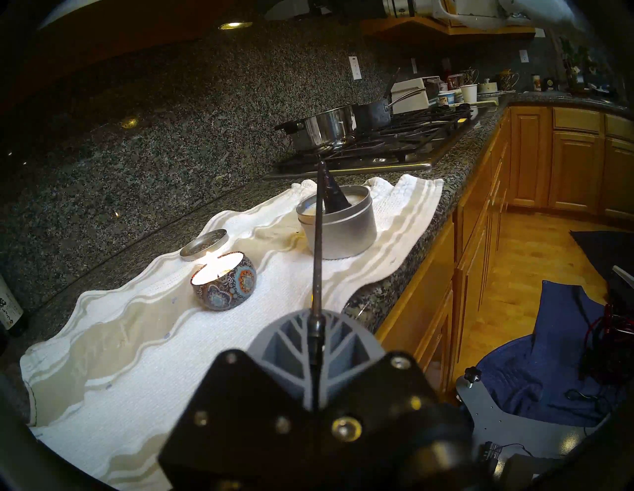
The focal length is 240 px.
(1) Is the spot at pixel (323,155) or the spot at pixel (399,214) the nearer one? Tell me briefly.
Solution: I'd say the spot at pixel (399,214).
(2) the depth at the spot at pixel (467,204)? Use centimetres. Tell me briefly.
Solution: Maybe 46.6 cm.
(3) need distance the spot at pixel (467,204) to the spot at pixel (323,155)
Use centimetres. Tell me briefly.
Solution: 37.8 cm or so.
